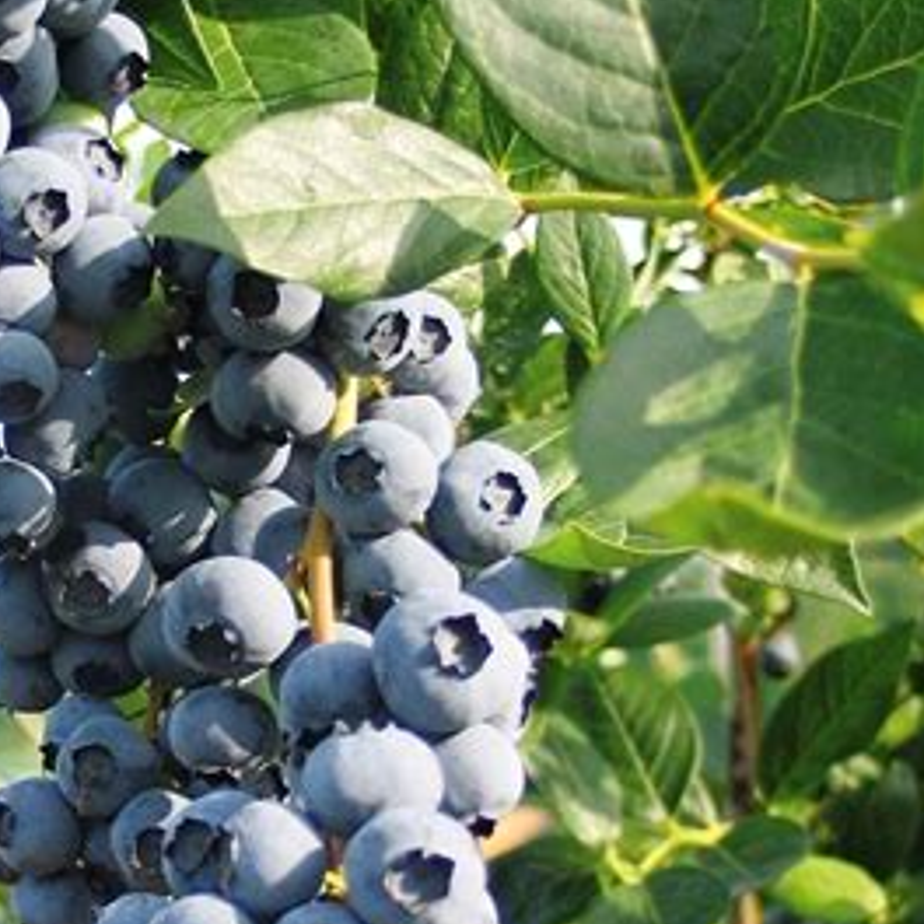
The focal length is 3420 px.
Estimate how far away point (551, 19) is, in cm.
38.5
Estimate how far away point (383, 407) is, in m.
0.42
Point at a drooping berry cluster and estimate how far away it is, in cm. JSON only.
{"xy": [162, 512], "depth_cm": 42.1}
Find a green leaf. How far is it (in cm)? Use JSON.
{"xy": [785, 414], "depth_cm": 35.3}
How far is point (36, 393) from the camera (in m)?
0.41
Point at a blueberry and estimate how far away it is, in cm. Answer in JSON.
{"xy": [449, 663], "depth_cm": 38.2}
